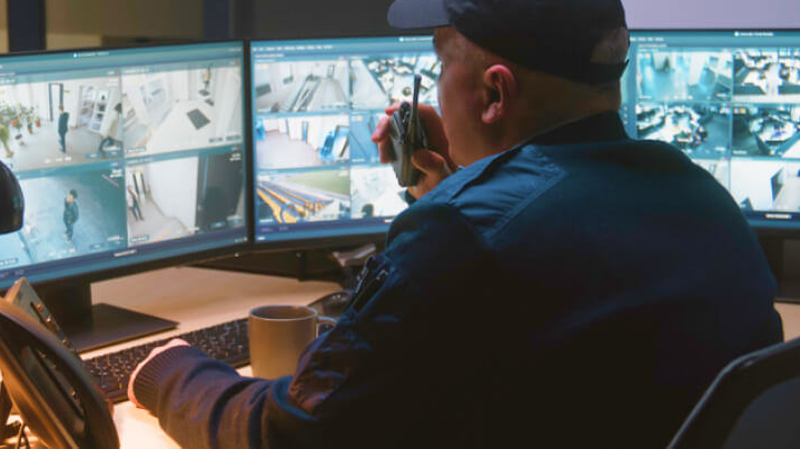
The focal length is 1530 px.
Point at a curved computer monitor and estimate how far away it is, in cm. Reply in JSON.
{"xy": [87, 161], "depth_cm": 230.1}
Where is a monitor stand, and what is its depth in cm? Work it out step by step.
Pixel: (96, 318)
Endpoints: (38, 295), (175, 328)
Size in the image = sqrt((175 - 38)**2 + (328 - 295)**2) = 141 px
Real size ~ 22.0 cm
Depth = focal length * real size / size in the image = 1530 * 22.0 / 141 = 238.7 cm
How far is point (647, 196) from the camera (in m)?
1.68
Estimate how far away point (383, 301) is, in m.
1.63
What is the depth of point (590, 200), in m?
1.64
